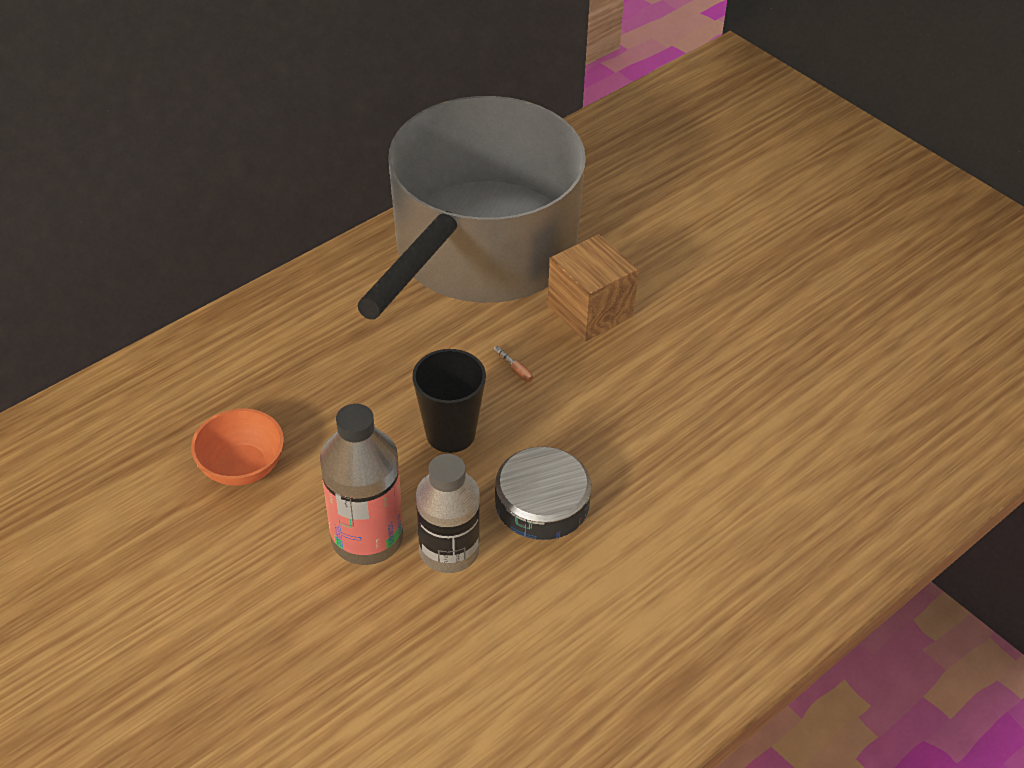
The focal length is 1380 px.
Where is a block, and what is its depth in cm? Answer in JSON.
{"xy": [592, 287], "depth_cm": 134.5}
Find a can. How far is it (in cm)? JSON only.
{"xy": [542, 493], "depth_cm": 121.4}
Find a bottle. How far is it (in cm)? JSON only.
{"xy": [362, 488], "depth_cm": 112.4}
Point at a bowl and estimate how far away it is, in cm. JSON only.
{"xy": [237, 446], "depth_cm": 128.5}
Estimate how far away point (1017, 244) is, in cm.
149.7
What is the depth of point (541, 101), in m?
2.048
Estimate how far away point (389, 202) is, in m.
1.950
